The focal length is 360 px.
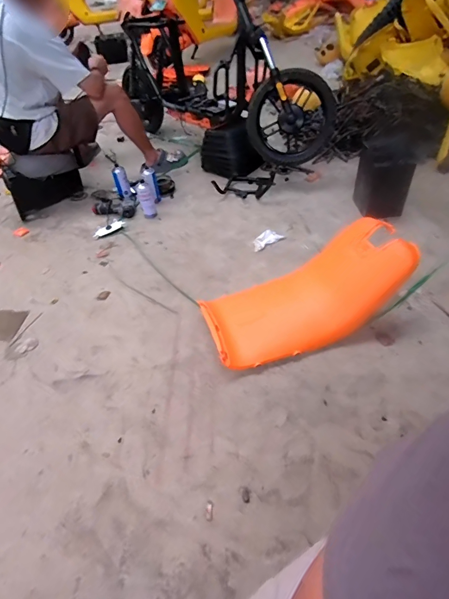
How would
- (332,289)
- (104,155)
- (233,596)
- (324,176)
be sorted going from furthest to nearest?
(104,155), (324,176), (332,289), (233,596)

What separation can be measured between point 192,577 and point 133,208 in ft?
4.883

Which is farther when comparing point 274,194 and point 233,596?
point 274,194

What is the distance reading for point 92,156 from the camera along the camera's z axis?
2370mm

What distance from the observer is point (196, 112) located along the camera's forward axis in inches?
79.07

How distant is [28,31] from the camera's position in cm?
146.6

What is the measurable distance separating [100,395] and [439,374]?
99.0cm

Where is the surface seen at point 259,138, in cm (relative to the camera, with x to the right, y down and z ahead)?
(17.4, -79.9, 179.7)

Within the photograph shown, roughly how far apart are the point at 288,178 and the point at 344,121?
2.226ft

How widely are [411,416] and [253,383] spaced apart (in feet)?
1.384

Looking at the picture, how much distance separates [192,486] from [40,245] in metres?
1.209

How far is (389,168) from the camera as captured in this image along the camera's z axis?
5.078 feet

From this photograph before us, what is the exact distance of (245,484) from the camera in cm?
86.1

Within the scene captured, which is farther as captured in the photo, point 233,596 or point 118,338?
point 118,338

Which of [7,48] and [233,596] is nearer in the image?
[233,596]

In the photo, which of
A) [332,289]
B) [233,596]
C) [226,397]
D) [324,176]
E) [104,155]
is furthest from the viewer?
[104,155]

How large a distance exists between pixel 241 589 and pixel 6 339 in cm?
105.7

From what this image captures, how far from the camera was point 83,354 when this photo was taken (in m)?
1.180

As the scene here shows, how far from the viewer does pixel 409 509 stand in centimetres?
19.7

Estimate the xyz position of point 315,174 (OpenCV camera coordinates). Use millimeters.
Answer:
(513, -703, 2040)

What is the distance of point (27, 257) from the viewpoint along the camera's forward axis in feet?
4.963

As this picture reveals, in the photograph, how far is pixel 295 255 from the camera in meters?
1.496

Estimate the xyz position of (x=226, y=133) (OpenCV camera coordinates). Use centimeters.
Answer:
(0.9, -88.8, 193.8)
